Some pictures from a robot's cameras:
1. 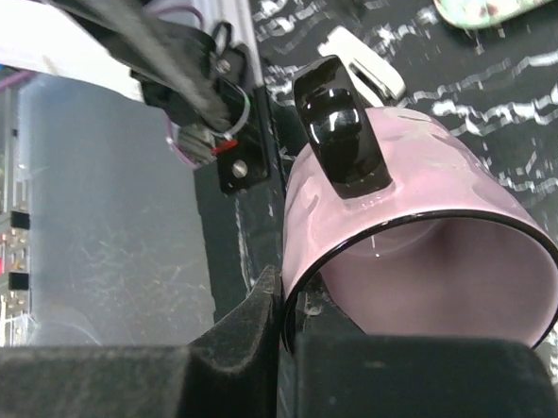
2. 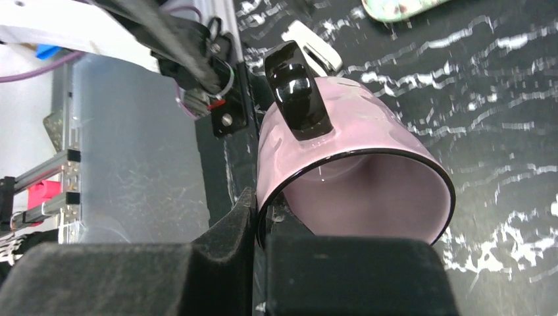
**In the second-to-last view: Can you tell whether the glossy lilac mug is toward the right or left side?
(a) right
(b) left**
a

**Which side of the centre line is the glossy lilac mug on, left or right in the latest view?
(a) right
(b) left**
a

